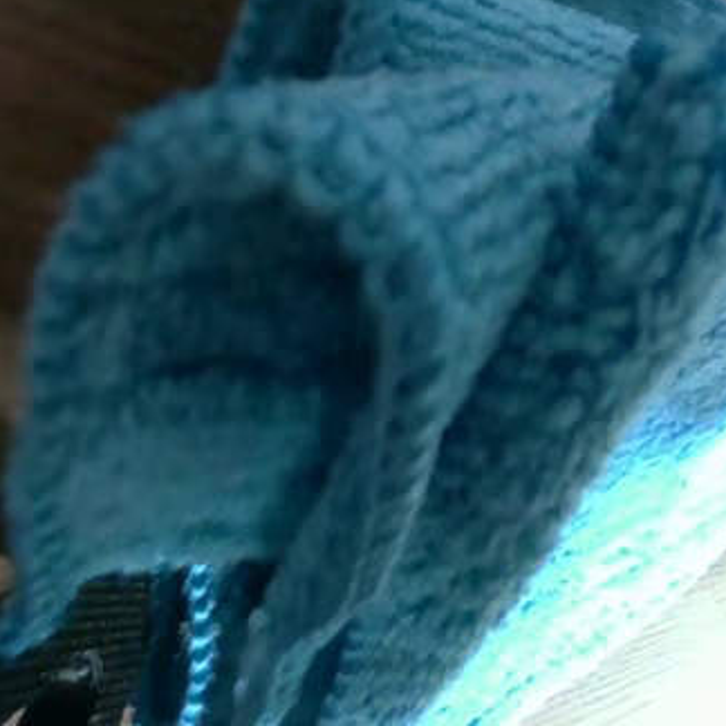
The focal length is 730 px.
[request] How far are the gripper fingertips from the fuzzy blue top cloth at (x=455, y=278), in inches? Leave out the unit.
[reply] 2.1
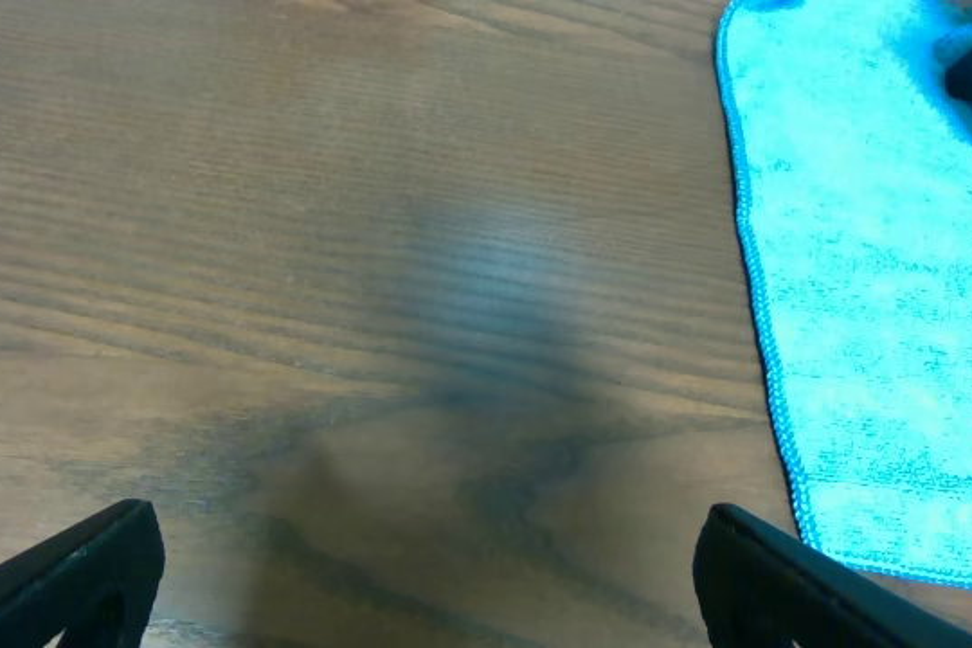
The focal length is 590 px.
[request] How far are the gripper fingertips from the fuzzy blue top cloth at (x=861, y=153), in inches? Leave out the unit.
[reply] 11.3
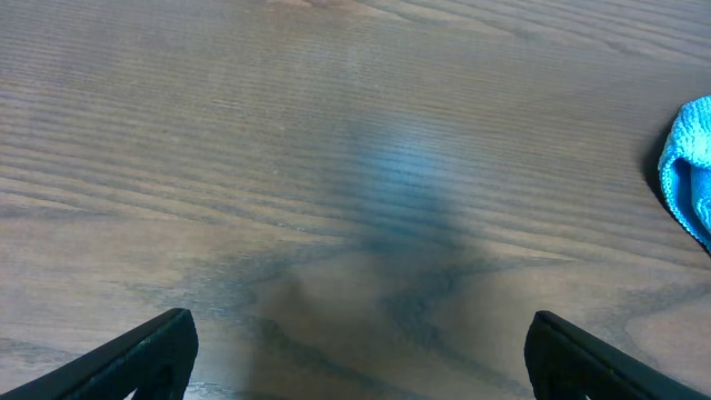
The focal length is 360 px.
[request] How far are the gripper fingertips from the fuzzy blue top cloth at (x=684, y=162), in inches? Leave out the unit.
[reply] 10.2
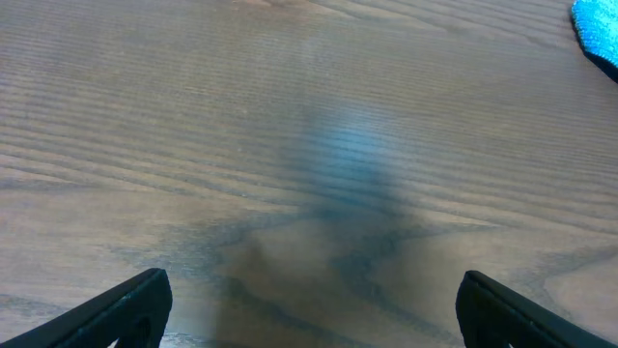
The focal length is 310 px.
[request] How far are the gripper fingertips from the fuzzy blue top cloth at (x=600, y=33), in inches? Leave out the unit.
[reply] 14.7
